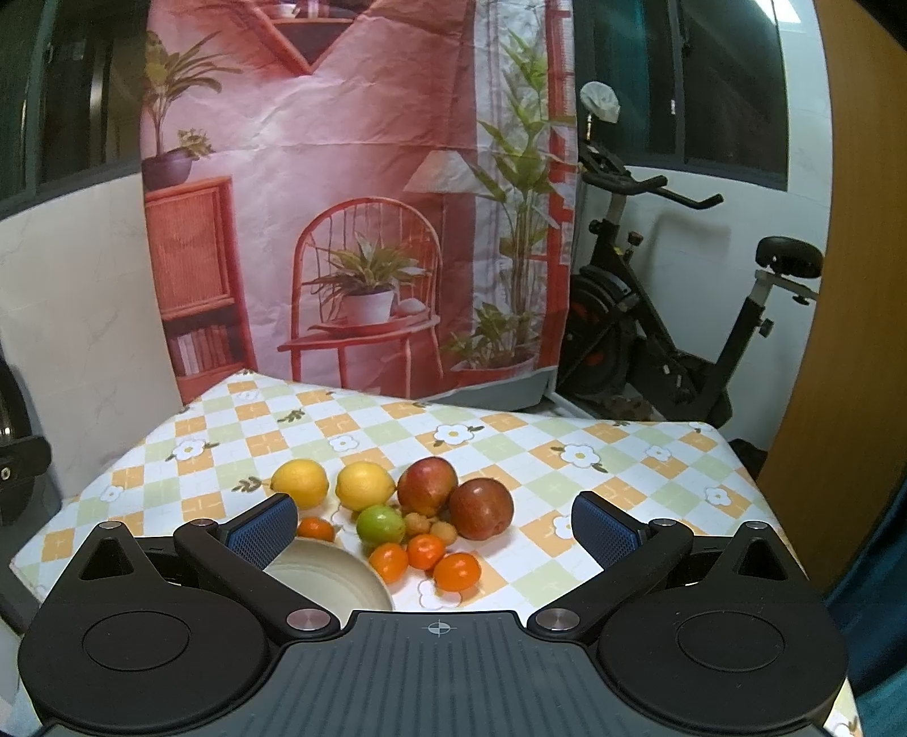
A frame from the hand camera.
Q1. Because of the small orange located at (313,528), which side of the frame is the safe lane, left or right?
A1. right

Q2. Would the part of the plate located at (316,569) be in the half of this photo touching the neighbouring image if the neighbour went on the left?
A2. yes

